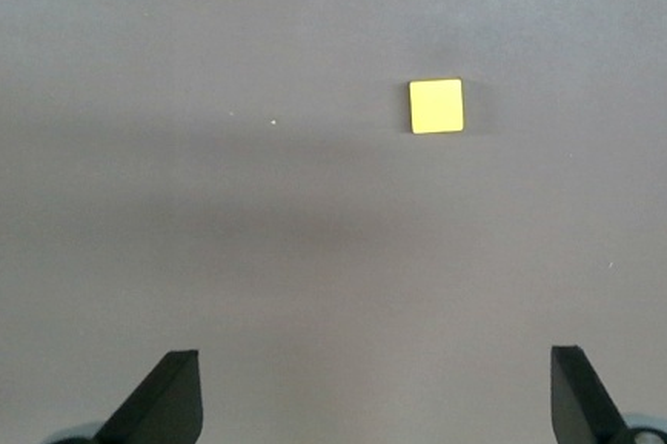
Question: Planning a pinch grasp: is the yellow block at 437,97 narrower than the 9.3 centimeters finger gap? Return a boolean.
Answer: true

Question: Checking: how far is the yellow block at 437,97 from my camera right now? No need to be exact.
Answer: 57 centimeters

